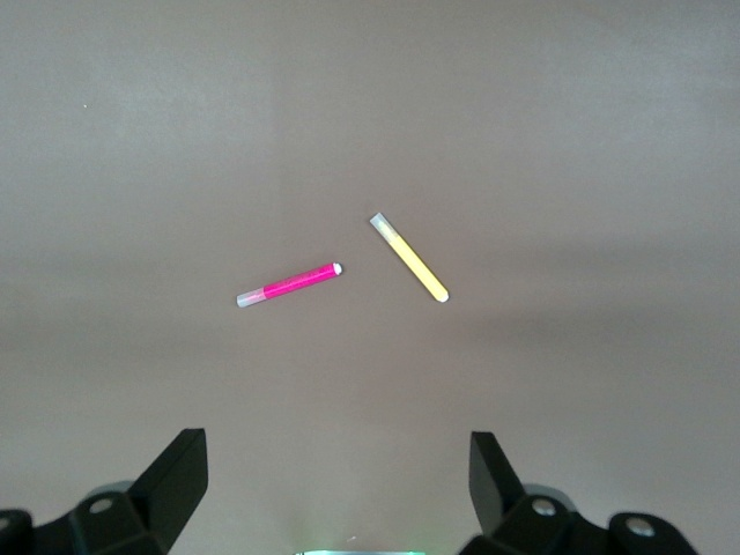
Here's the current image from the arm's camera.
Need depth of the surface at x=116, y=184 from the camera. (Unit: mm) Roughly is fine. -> 524
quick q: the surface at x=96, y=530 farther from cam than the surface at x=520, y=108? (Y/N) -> N
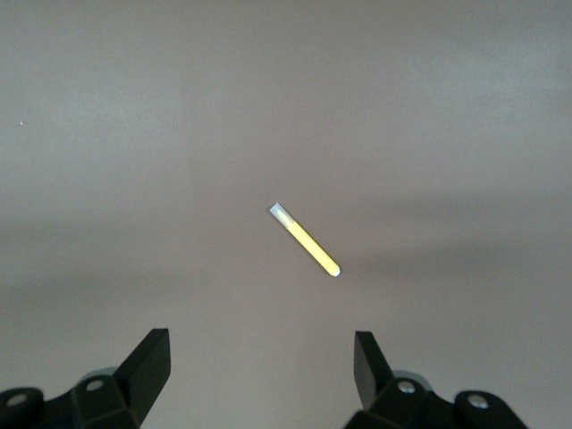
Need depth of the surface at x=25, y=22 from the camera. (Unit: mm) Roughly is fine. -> 430
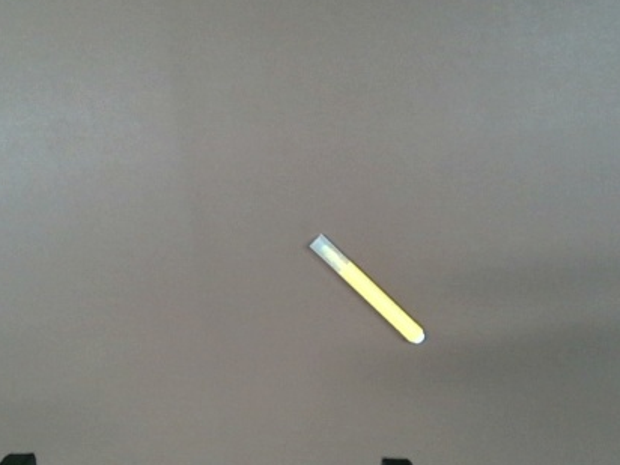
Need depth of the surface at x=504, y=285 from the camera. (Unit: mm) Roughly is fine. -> 538
